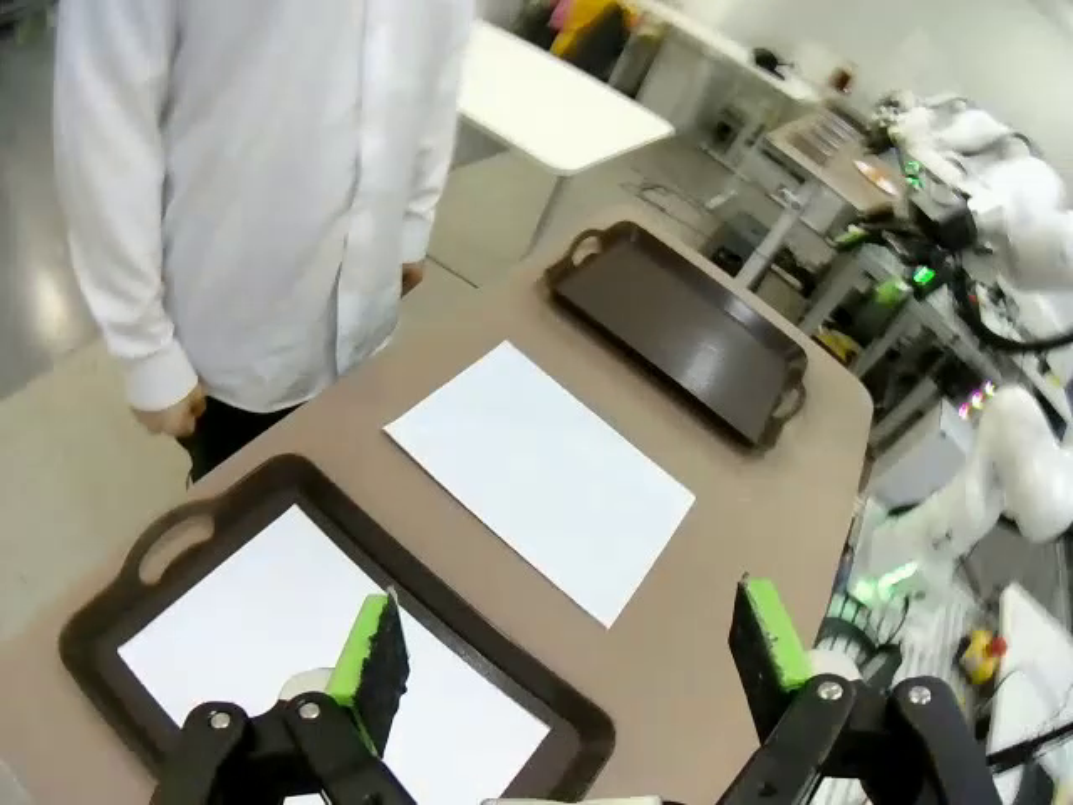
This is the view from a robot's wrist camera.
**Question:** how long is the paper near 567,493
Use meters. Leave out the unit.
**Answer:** 0.29

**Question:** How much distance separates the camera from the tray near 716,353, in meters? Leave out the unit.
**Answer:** 0.87

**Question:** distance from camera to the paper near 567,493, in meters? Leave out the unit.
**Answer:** 0.63

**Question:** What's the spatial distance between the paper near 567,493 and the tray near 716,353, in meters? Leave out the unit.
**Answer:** 0.38

